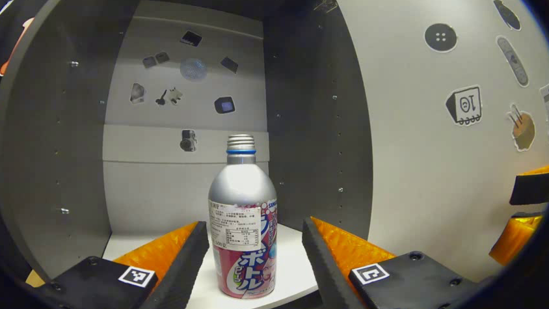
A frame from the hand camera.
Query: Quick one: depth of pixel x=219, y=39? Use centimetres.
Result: 43.7 cm
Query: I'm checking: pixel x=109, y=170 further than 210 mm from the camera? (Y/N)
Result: Y
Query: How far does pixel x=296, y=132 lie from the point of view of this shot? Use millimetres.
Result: 396 mm
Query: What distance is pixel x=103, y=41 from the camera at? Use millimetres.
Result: 195 mm
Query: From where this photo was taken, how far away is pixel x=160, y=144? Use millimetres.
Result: 353 mm
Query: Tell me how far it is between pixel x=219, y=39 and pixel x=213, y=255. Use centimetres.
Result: 53.8 cm
